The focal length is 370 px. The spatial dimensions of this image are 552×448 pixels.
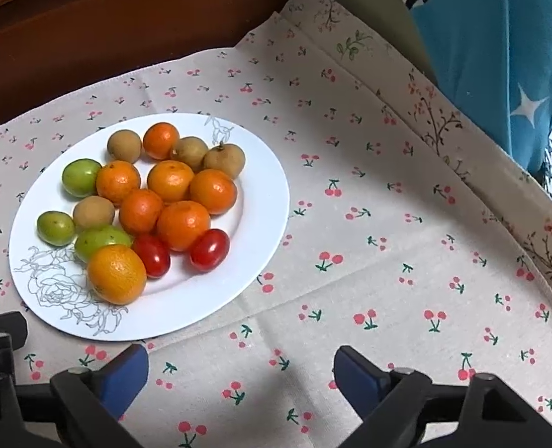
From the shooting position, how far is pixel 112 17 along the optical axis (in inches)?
13.73

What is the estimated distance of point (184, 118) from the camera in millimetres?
305

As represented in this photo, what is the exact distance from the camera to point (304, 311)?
0.209m

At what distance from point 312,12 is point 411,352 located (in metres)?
0.328

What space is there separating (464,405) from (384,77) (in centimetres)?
26.5

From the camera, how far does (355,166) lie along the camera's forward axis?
0.954 feet

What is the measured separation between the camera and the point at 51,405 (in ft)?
0.238

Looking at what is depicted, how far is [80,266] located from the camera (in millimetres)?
222

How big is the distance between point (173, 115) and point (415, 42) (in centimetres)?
20.6

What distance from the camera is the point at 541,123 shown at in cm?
18.9

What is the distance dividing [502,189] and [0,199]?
1.293 feet

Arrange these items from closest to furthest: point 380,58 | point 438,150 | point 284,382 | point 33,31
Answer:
point 284,382
point 438,150
point 380,58
point 33,31

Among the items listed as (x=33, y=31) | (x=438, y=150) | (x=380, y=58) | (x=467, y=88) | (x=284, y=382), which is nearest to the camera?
(x=284, y=382)

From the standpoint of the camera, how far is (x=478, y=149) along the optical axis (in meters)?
0.215

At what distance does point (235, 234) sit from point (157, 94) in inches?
8.17

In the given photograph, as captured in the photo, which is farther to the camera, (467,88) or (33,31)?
(33,31)

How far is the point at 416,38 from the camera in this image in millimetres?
233

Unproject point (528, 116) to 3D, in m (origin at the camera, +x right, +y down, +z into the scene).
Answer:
(0.156, -0.070, 0.186)

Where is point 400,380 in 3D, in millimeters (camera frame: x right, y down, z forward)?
(33, 40, 87)

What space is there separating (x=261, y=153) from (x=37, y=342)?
0.667 feet

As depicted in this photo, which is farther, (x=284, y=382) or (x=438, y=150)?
(x=438, y=150)

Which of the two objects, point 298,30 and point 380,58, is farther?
point 298,30

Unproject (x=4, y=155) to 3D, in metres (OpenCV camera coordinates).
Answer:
(-0.273, -0.078, 0.305)
